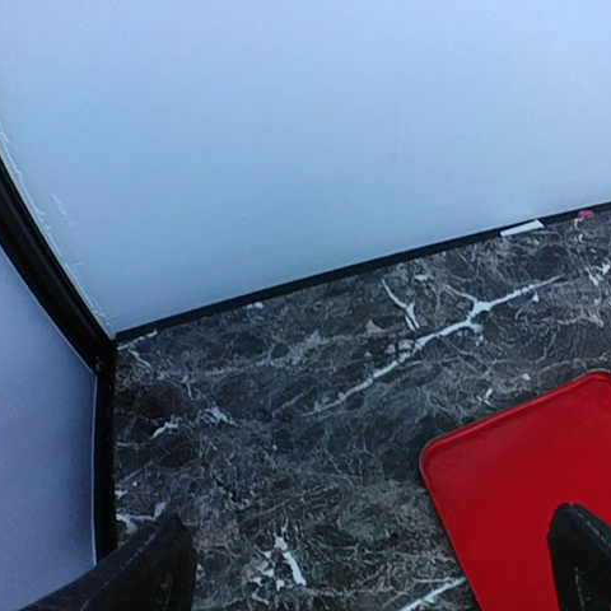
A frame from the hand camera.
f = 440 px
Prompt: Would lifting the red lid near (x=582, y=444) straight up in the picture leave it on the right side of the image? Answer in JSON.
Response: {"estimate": "yes"}

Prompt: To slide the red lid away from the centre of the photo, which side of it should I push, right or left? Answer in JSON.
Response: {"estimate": "left"}

